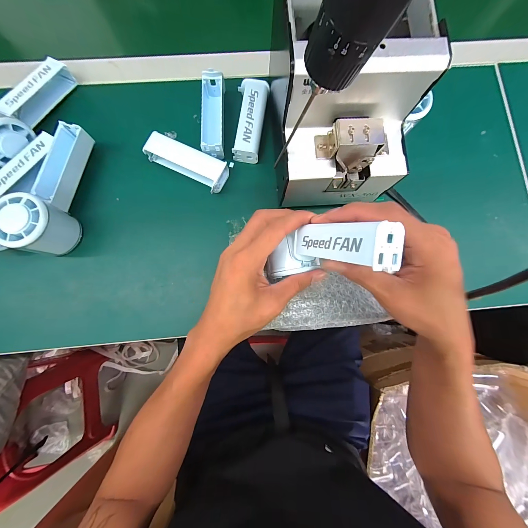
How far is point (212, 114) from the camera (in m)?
0.30
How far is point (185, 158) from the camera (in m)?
0.29
